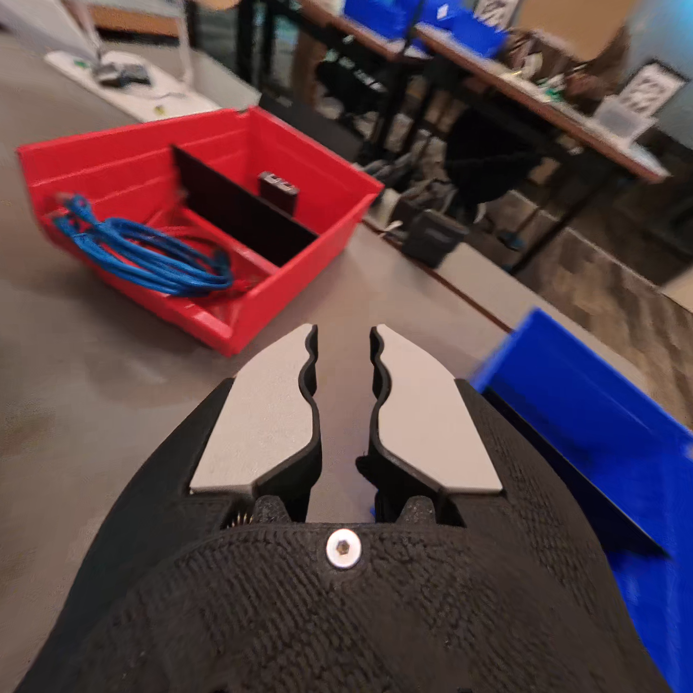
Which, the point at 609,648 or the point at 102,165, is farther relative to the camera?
the point at 102,165

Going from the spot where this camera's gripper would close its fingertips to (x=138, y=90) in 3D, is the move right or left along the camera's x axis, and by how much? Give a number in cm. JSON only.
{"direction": "left", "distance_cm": 35.4}

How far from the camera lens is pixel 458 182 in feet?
5.93

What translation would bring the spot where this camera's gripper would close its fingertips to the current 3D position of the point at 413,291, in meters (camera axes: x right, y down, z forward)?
(0.106, -0.078, 0.312)

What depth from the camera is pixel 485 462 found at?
68 millimetres

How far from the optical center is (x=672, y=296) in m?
2.98

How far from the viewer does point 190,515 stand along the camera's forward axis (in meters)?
0.06

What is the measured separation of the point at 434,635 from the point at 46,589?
25.6 cm

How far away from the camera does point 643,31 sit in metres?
2.22

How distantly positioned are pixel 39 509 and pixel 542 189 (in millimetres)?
4321

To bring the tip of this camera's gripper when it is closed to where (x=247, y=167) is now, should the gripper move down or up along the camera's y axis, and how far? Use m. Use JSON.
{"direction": "up", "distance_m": 0.263}

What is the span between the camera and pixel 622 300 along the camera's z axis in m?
2.55

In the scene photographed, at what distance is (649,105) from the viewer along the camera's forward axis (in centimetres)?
166.4

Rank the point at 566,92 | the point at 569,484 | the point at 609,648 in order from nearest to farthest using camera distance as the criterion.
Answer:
the point at 609,648 < the point at 569,484 < the point at 566,92

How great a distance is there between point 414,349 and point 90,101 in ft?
2.17

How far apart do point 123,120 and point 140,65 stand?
0.520 ft

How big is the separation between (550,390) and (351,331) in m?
0.27

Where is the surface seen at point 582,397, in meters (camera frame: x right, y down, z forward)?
(0.289, 0.062, 0.356)

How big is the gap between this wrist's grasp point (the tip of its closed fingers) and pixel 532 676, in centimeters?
12.1

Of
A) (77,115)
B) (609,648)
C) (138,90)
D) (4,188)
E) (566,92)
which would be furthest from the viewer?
(566,92)

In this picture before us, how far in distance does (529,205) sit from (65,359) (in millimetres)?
3906

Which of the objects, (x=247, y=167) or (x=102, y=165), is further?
(x=247, y=167)

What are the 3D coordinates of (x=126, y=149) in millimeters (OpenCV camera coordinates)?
(-216, -193, 285)

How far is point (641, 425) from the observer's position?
0.33 m

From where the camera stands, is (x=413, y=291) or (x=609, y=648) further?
(x=413, y=291)

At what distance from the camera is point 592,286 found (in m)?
2.52

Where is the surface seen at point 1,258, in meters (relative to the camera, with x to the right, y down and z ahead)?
(-0.323, -0.082, 0.272)
